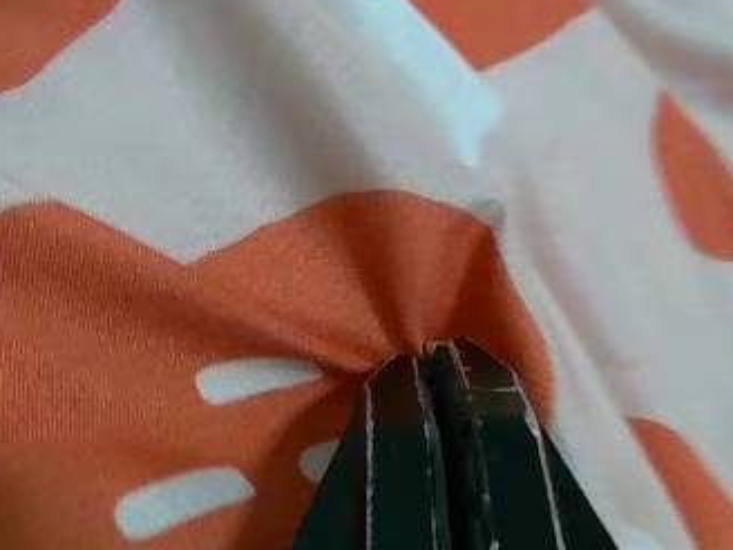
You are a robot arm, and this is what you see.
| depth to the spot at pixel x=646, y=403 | 12.7 cm |
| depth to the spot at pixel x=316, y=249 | 10.7 cm |
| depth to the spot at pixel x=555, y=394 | 10.9 cm |
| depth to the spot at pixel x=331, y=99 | 10.4 cm |
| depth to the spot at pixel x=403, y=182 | 10.4 cm |
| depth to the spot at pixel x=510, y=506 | 7.7 cm |
